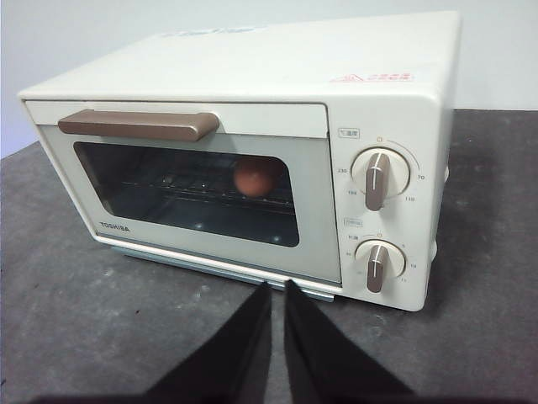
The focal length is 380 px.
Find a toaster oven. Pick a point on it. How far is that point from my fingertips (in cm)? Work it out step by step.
Where the fingertips would meet: at (278, 291), depth ≈ 12.3 cm
Toaster oven: at (253, 76), depth ≈ 27.5 cm
Ahead = object depth - fingertip depth = 27.5 - 12.3 = 15.2 cm
Right of the fingertips ≈ -1.7 cm
Down from the fingertips ≈ -12.0 cm
Straight-line distance = √(ahead² + right² + down²) = √(15.2² + (-1.7)² + (-12.0)²) = 19.4 cm
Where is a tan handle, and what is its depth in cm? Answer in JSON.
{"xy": [135, 125], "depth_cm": 26.8}
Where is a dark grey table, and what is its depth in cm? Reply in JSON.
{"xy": [76, 337], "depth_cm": 36.4}
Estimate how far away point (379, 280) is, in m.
0.271
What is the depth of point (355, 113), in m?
0.225
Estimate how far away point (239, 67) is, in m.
0.301
